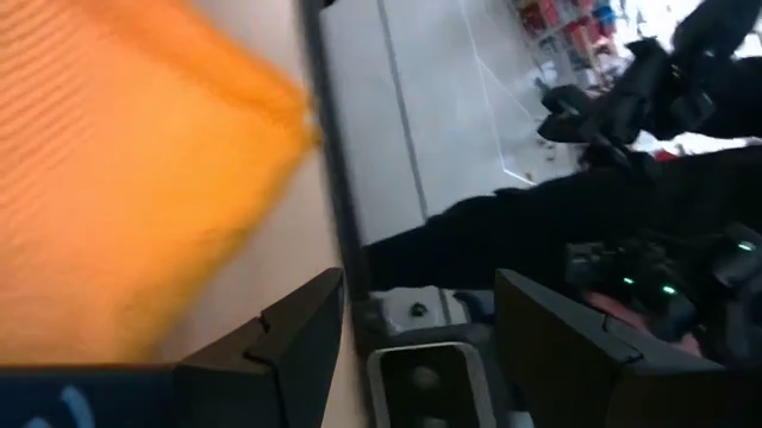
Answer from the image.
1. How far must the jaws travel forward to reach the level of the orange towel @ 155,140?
0.8 in
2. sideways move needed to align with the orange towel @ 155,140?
left 3.1 in
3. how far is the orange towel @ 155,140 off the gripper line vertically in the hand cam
up 1.5 in
